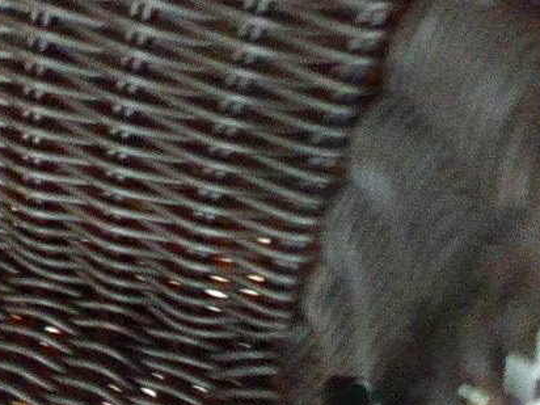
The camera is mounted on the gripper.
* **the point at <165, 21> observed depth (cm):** 25.3
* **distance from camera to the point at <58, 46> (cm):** 26.1
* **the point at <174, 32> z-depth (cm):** 25.4
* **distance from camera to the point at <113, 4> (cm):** 25.3
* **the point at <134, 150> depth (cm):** 27.2
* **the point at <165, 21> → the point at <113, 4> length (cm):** 1.8
